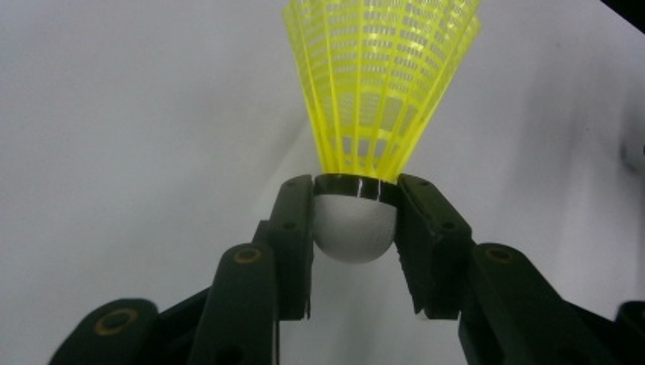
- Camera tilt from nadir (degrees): 23°
